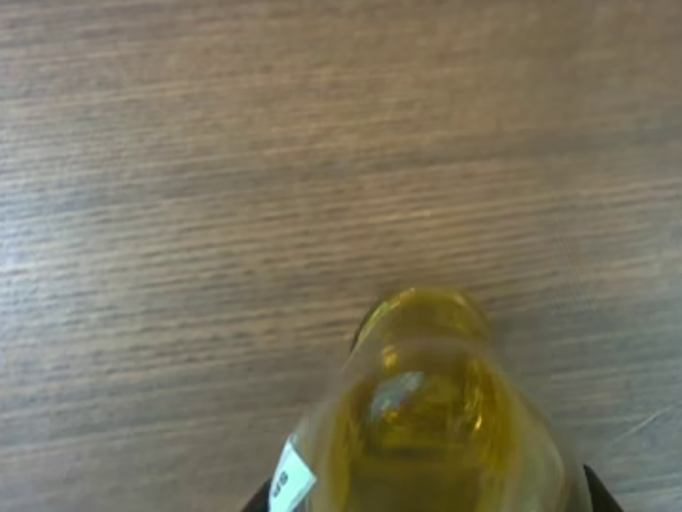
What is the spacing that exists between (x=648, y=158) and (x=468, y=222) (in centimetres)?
6.5

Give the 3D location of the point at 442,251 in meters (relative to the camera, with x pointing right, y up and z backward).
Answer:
(0.033, 0.001, -0.197)

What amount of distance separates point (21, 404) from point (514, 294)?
0.518ft

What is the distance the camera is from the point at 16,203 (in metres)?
0.201

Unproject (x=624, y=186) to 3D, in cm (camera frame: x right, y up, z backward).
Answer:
(9.4, 2.3, -19.5)

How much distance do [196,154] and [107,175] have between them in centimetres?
2.7

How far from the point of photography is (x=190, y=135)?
0.199m

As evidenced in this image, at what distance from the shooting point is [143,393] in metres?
0.201

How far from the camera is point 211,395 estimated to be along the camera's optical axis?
20.0cm

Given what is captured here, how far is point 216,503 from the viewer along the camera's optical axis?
7.89 inches

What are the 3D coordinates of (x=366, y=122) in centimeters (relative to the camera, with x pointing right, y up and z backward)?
(0.9, 4.2, -19.8)

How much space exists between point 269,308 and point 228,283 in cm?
1.5

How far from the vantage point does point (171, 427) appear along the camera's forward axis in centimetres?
20.1

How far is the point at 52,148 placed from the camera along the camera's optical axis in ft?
0.659

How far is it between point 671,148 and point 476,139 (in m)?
0.067

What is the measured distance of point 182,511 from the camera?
0.201 metres

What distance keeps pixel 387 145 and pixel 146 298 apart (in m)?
0.089

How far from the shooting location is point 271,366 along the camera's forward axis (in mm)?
199
